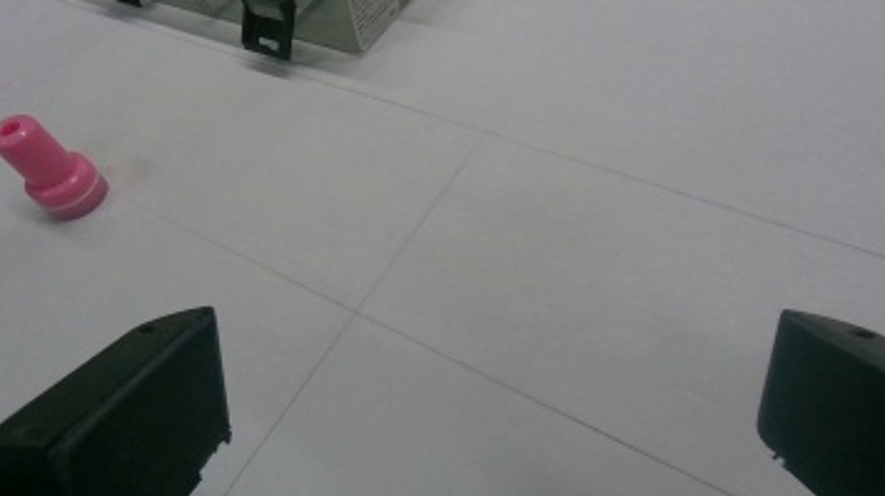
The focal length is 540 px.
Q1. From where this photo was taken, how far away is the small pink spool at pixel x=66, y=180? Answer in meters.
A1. Around 0.21 meters

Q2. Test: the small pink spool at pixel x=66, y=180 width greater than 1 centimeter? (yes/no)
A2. Yes

